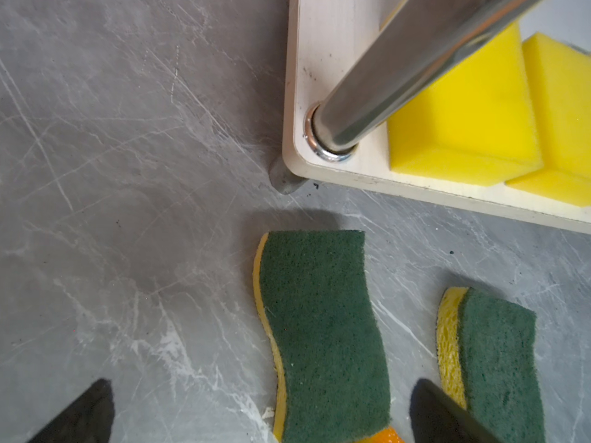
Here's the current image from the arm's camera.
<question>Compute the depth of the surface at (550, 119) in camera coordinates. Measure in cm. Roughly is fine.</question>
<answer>~19cm</answer>
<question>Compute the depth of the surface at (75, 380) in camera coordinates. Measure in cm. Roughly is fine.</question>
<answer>~15cm</answer>
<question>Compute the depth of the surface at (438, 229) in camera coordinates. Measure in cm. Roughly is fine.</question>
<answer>~27cm</answer>
